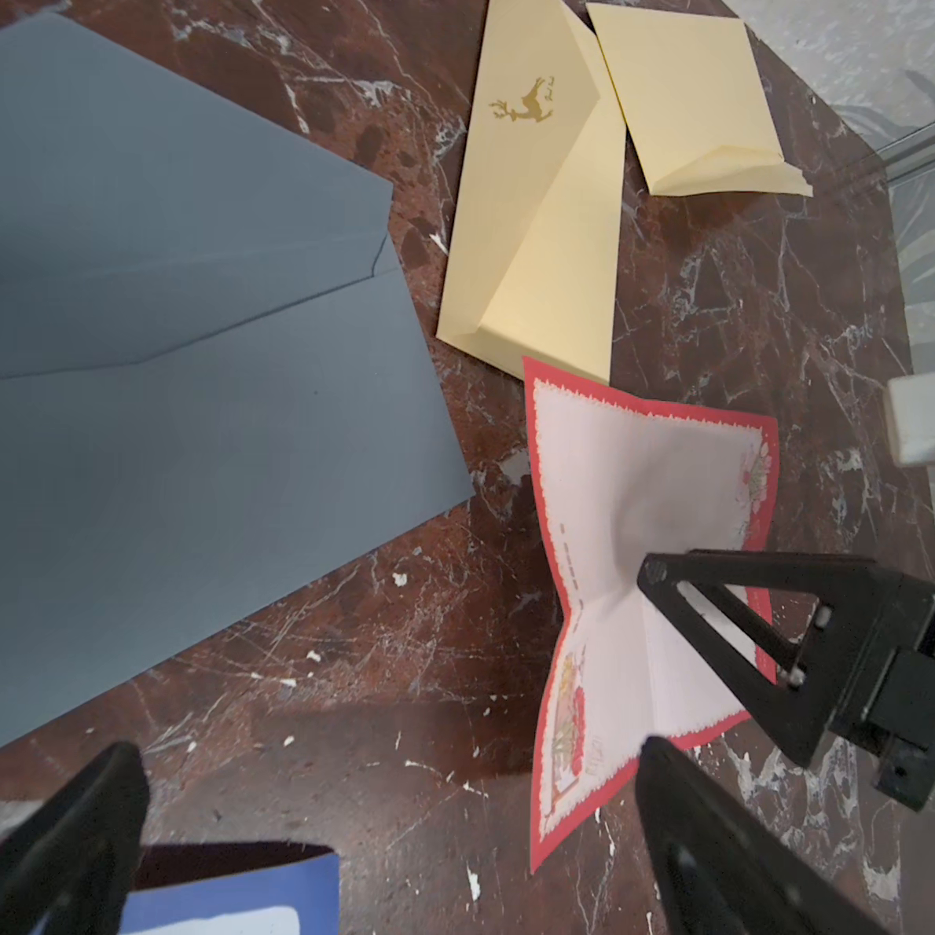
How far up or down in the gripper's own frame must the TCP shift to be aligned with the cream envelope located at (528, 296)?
The up/down offset of the cream envelope located at (528, 296) from the tool axis, in the gripper's own frame, is 1.6 inches up.
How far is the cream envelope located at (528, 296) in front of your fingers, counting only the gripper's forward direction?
The cream envelope located at (528, 296): 7.9 inches.
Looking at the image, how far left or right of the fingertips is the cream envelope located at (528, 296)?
Roughly 2.6 inches to the right for the cream envelope located at (528, 296).
